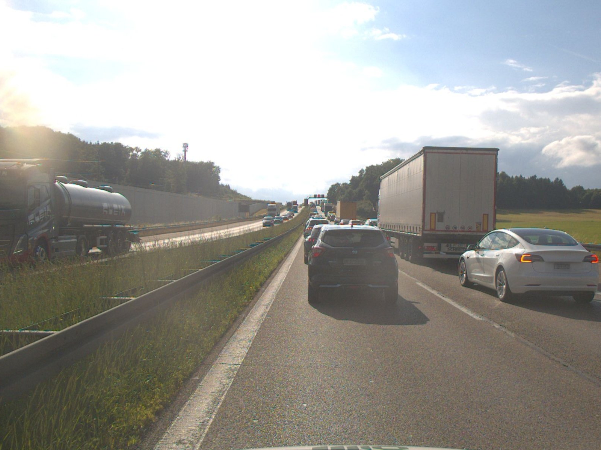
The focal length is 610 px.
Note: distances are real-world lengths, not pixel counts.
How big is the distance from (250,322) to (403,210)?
17288 millimetres

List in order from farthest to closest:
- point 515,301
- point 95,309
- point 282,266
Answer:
point 282,266, point 515,301, point 95,309

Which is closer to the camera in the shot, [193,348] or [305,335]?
[193,348]

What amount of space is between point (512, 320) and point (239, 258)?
23.5 ft

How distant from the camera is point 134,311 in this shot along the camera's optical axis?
6.04 metres

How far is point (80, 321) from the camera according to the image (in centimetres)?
495

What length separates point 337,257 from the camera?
1112cm

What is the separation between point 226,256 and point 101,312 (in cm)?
834

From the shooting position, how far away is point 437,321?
9465mm

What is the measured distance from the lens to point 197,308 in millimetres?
7748

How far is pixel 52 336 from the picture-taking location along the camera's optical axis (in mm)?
4451

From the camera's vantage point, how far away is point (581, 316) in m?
9.94

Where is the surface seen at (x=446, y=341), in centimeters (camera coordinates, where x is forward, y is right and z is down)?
(775, 189, 143)

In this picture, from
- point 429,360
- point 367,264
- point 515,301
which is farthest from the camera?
point 515,301

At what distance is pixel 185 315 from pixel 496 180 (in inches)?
614

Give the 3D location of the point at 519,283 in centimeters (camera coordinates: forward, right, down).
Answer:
(1153, 423, 108)

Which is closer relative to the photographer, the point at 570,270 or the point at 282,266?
the point at 570,270

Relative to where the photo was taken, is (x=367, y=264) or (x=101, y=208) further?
(x=101, y=208)

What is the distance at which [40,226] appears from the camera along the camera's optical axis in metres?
23.0

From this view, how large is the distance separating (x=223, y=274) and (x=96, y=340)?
6623 millimetres

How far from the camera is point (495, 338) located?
26.4 ft

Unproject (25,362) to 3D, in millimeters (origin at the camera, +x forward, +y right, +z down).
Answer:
(3650, -1616, 771)

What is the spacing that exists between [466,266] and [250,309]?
6647mm
